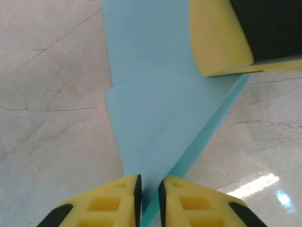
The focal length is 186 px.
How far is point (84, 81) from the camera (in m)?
0.12
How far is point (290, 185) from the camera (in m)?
0.11
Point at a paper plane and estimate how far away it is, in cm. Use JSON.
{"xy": [160, 118], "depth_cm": 10.8}
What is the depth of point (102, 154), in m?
0.11
